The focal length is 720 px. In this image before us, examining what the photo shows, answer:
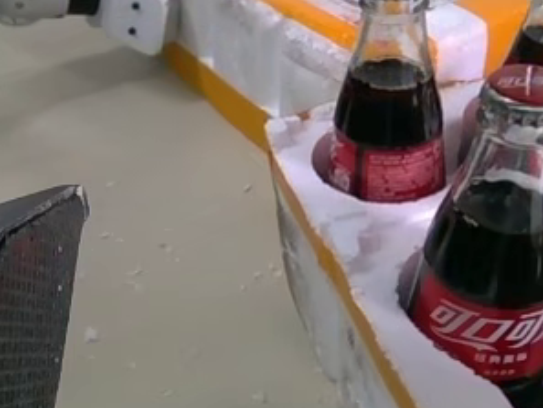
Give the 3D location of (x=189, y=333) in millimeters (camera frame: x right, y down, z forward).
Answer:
(-42, 66, 373)

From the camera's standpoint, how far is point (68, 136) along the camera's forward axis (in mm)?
509

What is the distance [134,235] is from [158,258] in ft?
0.087

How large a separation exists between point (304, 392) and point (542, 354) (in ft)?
0.408

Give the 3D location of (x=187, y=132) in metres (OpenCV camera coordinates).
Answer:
(-0.059, -0.051, 0.509)

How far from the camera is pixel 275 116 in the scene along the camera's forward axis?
46.4cm

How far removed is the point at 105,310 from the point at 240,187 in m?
0.123

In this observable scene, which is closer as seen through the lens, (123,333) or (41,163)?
(123,333)

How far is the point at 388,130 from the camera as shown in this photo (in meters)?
0.302

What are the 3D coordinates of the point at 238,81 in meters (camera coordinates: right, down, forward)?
(-0.022, -0.083, 0.489)

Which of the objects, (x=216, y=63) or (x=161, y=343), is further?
(x=216, y=63)

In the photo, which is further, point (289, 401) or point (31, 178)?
point (31, 178)

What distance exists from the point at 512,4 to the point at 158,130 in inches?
9.69

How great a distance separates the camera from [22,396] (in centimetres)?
7.6

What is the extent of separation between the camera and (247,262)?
0.411m

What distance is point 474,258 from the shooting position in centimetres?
23.7

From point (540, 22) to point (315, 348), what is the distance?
0.593 ft

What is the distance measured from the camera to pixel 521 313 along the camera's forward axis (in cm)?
24.1

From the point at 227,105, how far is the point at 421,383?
31.3 centimetres

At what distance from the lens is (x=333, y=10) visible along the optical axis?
1.410 ft

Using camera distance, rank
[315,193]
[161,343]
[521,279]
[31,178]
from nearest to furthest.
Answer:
[521,279] < [315,193] < [161,343] < [31,178]

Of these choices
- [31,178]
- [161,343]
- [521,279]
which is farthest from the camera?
[31,178]

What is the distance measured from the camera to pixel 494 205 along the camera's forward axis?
0.755ft
